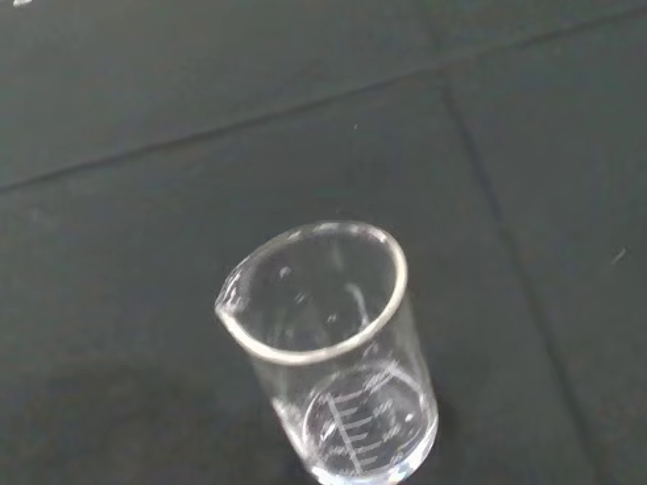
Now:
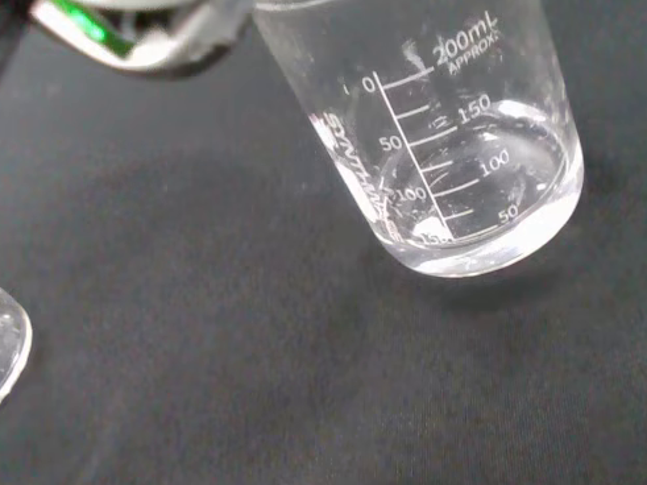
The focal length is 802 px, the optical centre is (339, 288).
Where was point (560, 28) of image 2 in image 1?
[414, 295]
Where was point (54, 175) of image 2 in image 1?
[2, 372]
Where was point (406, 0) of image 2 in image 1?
[348, 360]
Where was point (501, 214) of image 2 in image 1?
[392, 458]
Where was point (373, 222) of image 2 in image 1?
[303, 456]
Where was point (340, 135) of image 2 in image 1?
[294, 416]
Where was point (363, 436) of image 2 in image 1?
out of view
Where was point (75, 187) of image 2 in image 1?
[26, 386]
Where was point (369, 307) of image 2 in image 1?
out of view
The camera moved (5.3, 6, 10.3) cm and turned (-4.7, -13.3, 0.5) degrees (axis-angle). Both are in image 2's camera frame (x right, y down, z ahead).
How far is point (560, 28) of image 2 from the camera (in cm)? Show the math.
In image 1: (414, 295)
Lens distortion: small
Corrected for the turn = (414, 295) rotated by (4.7, 13.3, -0.5) degrees = (610, 226)
Parallax in y = 226 - 28 = 198 px
Pixels from centre = 226 - 288 = -62 px
Depth = (focal length · move down - pixels from centre · move ahead) / parallax = (802 · 6 - (-62) · 10.3) / 198 = (4812 - (-638.6)) / 198 = 5450.6 / 198 = 27.5 cm
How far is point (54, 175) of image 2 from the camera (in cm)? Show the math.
In image 1: (2, 372)
Lens distortion: small
Corrected for the turn = (2, 372) rotated by (4.7, 13.3, -0.5) degrees = (207, 304)
Parallax in x = 207 - 54 = 153 px
Pixels from centre = 207 - 339 = -132 px
Depth = (focal length · move right - pixels from centre · move ahead) / parallax = (802 · 5.3 - (-132) · 10.3) / 153 = (4250.6 - (-1359.6)) / 153 = 5610.2 / 153 = 36.7 cm
